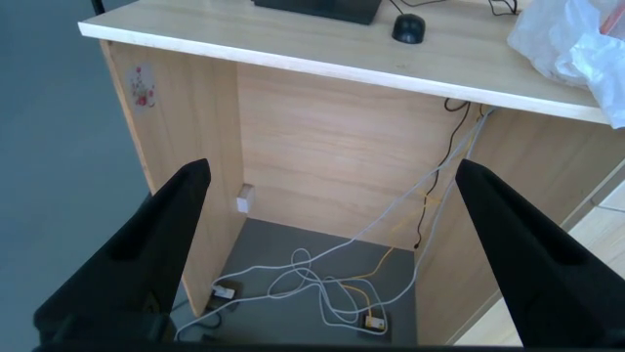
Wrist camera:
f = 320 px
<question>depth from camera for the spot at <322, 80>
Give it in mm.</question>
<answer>Somewhere near 850 millimetres.</answer>
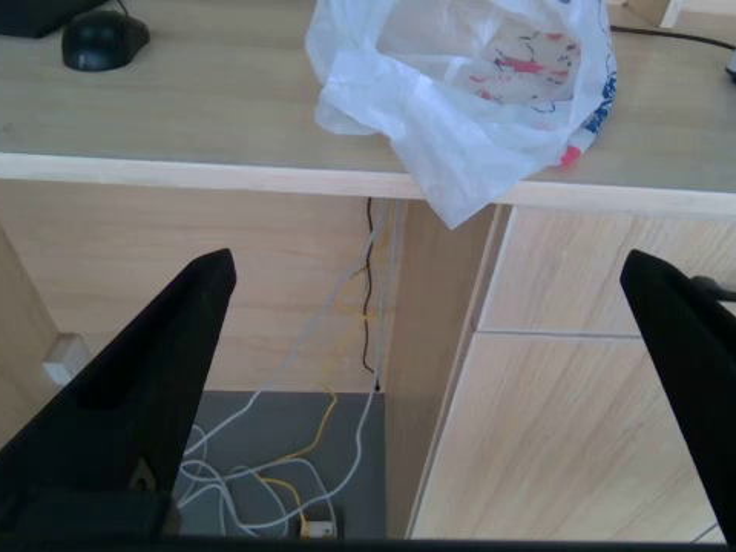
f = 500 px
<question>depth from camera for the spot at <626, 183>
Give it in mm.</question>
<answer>Somewhere near 310 millimetres.</answer>
